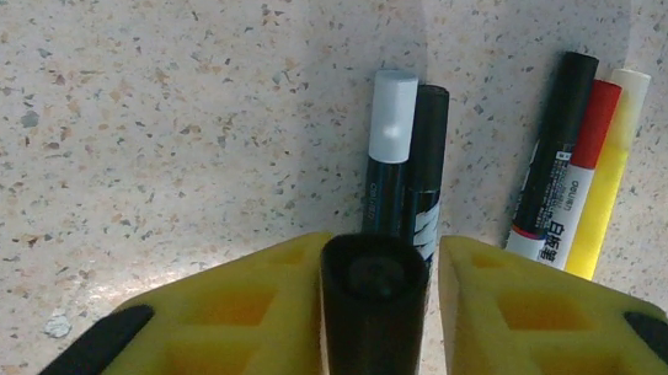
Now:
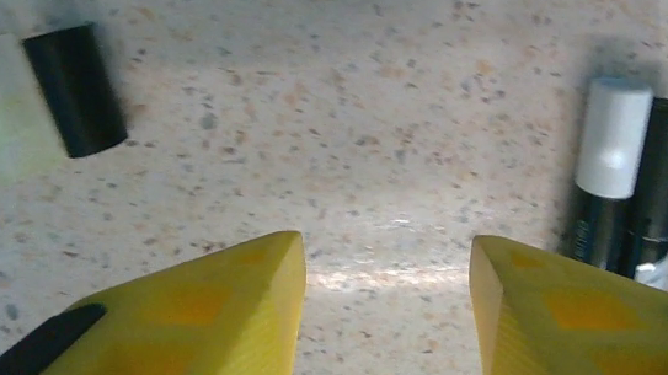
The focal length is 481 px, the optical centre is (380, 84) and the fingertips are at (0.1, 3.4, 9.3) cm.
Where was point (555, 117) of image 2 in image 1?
[350, 103]
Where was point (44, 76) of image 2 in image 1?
out of view
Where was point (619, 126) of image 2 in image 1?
[397, 106]
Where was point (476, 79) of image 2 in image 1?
[284, 73]
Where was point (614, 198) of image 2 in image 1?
[395, 163]
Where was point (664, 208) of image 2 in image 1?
[435, 168]
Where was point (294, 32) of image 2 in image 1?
[117, 35]
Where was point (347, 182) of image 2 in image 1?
[174, 167]
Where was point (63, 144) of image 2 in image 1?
out of view
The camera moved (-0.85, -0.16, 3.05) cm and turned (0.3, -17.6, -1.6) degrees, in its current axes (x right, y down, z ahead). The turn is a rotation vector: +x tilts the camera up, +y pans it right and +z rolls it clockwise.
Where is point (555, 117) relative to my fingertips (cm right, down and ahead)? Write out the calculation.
In image 1: (350, 103)
Lens distortion: small
Corrected for the turn = (350, 103) rotated by (-0.3, 17.6, 1.6) degrees = (500, 107)
Parallax in x = 500 − 555 = -55 px
Pixels from centre = 500 − 380 = 120 px
Depth = (focal length × move right − pixels from centre × move ahead) ÷ parallax = (481 × (-0.85) − 120 × 3.05) ÷ (-55) = (-408.85 − 366) ÷ (-55) = -774.85 ÷ (-55) = 14.1 cm
Right of the camera = (x − centre x) × depth ÷ focal length = (555 − 380) × 14.1 ÷ 481 = 5.1 cm
Down from the camera = (y − centre y) × depth ÷ focal length = (117 − 84) × 14.1 ÷ 481 = 1.0 cm
From the fingertips = (right, down, depth) − fingertips = (5.1, 1.0, 14.1) − (0.1, 3.4, 9.3) = (5.0, -2.4, 4.8) cm
Between the fingers? no
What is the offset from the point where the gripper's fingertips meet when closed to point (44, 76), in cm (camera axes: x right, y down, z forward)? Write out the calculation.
In image 1: out of view, so can't triangulate
Estimated depth ≈ 11.4 cm
Right of the camera = (x − centre x) × depth ÷ focal length = (44 − 380) × 11.4 ÷ 481 = -8.0 cm
Down from the camera = (y − centre y) × depth ÷ focal length = (76 − 84) × 11.4 ÷ 481 = -0.2 cm
From the fingertips = (right, down, depth) − fingertips = (-8.0, -0.2, 11.4) − (0.1, 3.4, 9.3) = (-8.1, -3.6, 2.1) cm
Between the fingers? no
